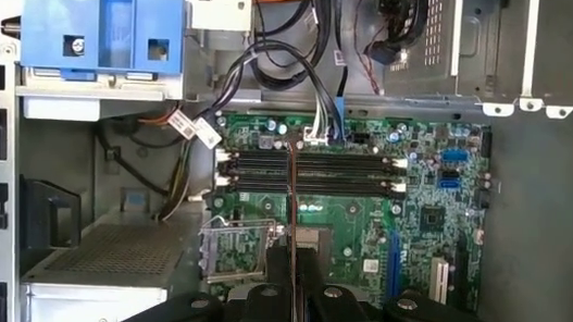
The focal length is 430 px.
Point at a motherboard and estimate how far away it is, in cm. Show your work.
Location: (393, 199)
Opposite edges: (209, 202), (484, 217)
Apparent size = √((484 − 209)² + (217 − 202)²) = 275 px
Actual size ≈ 24.5 cm
Distance from the camera = focal length × actual size ÷ apparent size = 430 × 24.5 ÷ 275 = 38.3 cm
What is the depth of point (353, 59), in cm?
37.4
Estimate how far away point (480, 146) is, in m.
0.376
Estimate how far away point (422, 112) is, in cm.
38.0
